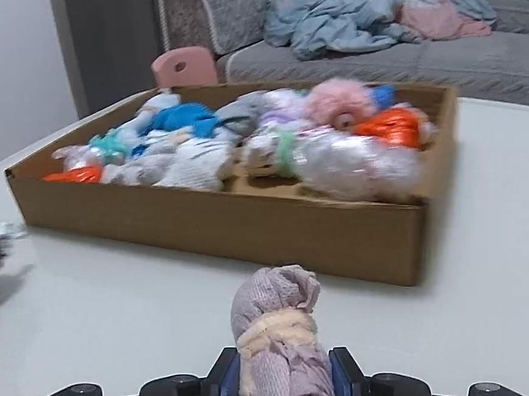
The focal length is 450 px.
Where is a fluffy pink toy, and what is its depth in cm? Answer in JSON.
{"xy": [340, 103], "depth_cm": 33.4}
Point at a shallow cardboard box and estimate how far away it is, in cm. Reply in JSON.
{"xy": [268, 222], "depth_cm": 22.6}
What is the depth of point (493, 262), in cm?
23.4
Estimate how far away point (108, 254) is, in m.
0.286
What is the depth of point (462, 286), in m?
0.221
